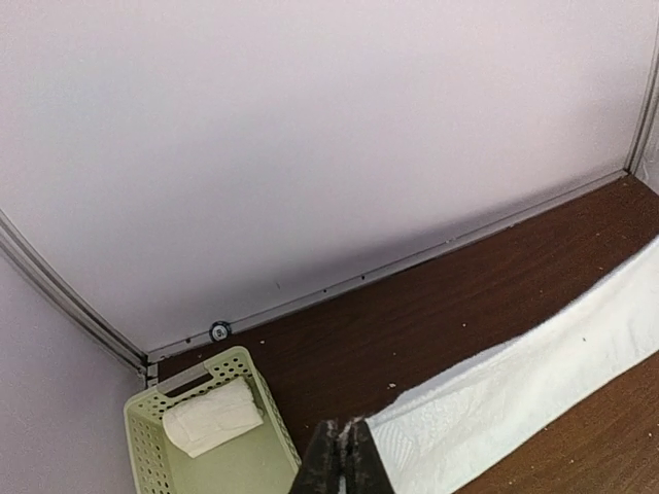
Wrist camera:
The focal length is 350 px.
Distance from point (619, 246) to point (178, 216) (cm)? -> 73.0
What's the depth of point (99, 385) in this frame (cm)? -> 44.1
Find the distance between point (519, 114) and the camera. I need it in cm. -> 46.3
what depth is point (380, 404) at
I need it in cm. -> 42.6
